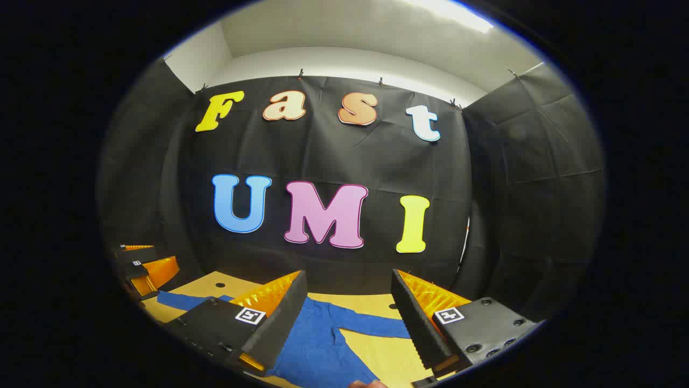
[request] Which is the more distant of pixel <307, 129> and pixel <362, 327>?
[reply] Pixel <307, 129>.
[request] whether pixel <266, 151> is farther from the viewer than pixel <393, 311>
Yes or no?
[reply] Yes.
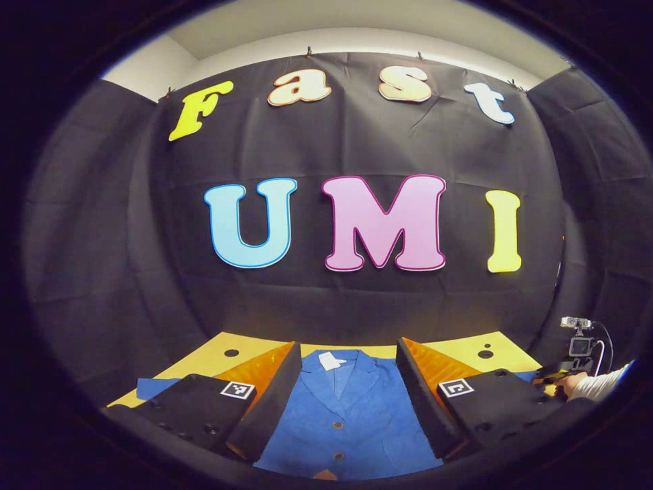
[request] Which is the more distant of pixel <253, 367> and pixel <496, 253>?
[reply] Pixel <496, 253>.
[request] whether pixel <206, 197> is farther from the viewer than pixel <346, 134>
Yes or no?
[reply] Yes.
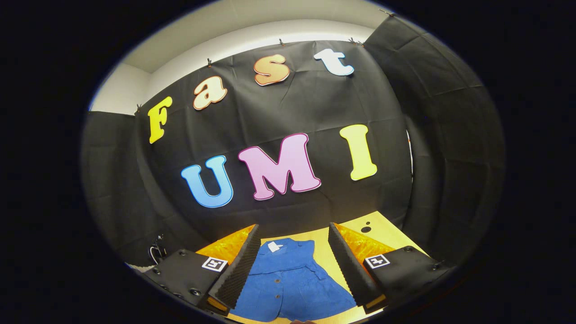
[request] whether pixel <330, 254> is farther from the viewer than pixel <352, 142>
Yes or no?
[reply] No.
